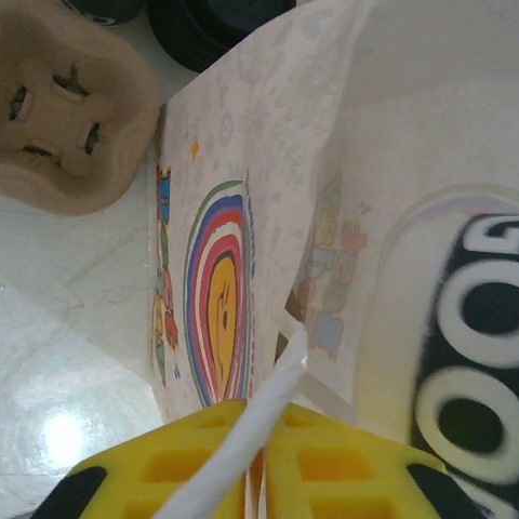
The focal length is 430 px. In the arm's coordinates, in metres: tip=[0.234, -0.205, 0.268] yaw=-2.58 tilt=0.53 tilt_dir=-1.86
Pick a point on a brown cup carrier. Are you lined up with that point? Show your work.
Brown cup carrier: at (37, 102)
Going straight down, the gripper lands at: (119, 273)
Error right in the image ≈ -0.048 m
Error up in the image ≈ 0.114 m
Image right, in the arm's axes = (cos(yaw), sin(yaw)) = (cos(-2.58), sin(-2.58)) = (-0.846, -0.533)
Image up, in the arm's axes = (-sin(yaw), cos(yaw)) = (0.533, -0.846)
Move = error right * image right + error up * image up = -0.048 * (-0.846, -0.533) + 0.114 * (0.533, -0.846) = (0.101, -0.071) m
Goal = tip + move = (0.234, -0.205) + (0.101, -0.071) = (0.335, -0.276) m
Length of the move = sqrt(0.101^2 + (-0.071)^2) = 0.123 m
Lined up (within 0.02 m)? 0.123 >= 0.02, so no
